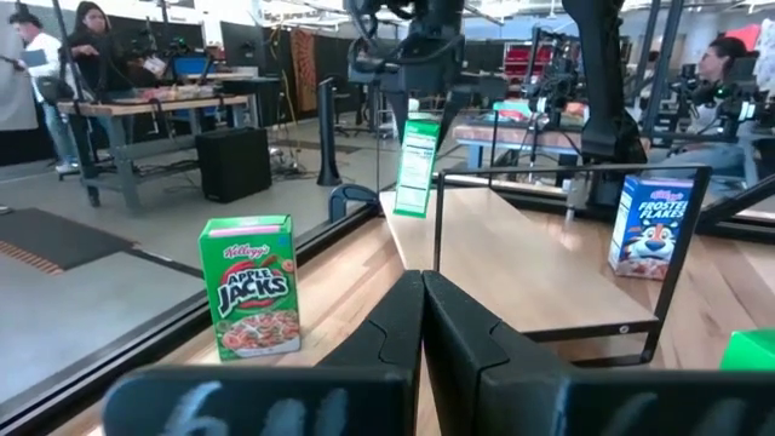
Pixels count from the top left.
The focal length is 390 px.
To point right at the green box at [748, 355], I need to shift 168 mm to the right and 73 mm down.
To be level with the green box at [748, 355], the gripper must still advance 63 mm.
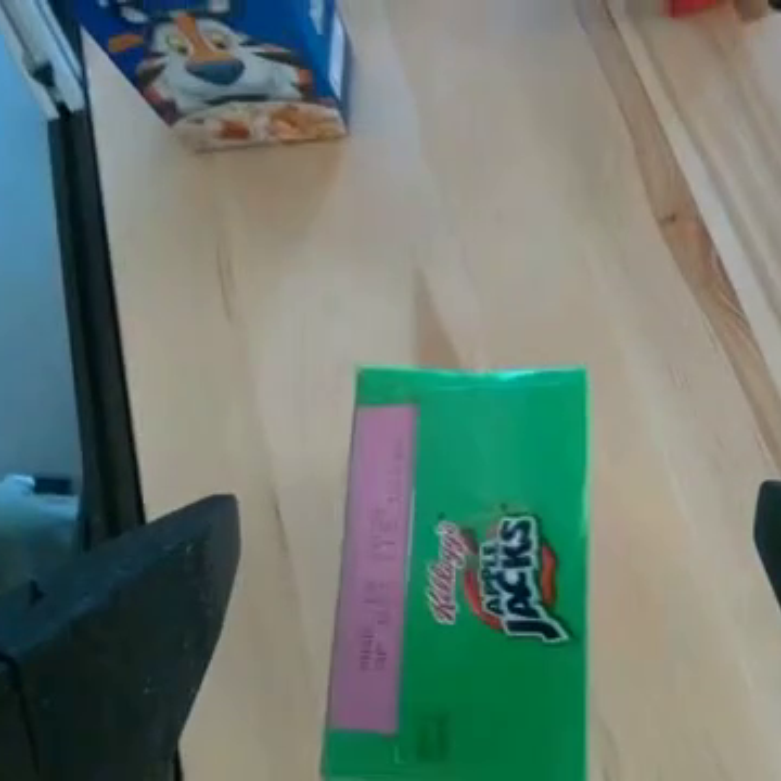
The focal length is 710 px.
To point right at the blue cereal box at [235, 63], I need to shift 82 mm to the left and 78 mm up.
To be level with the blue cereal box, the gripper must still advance 181 mm.
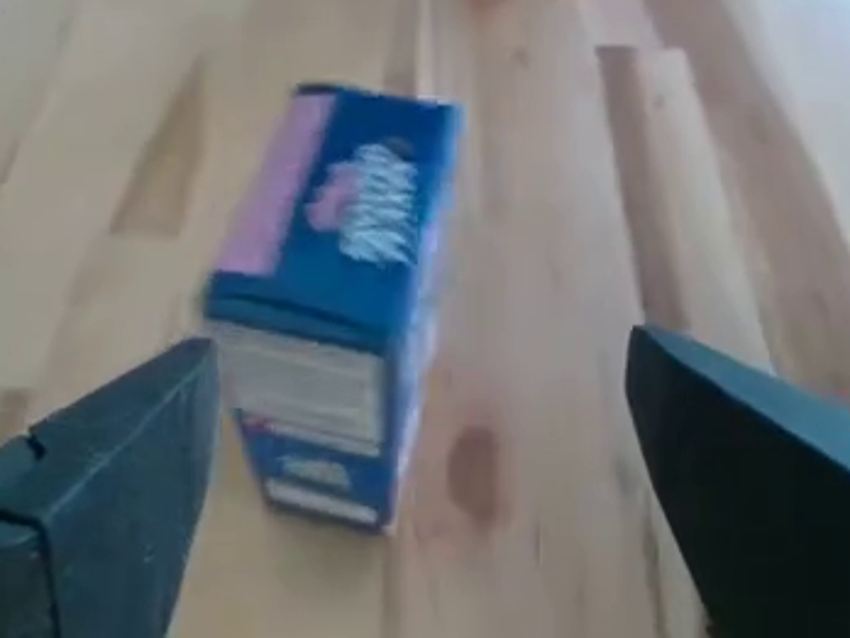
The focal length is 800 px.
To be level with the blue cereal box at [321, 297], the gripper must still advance 49 mm.
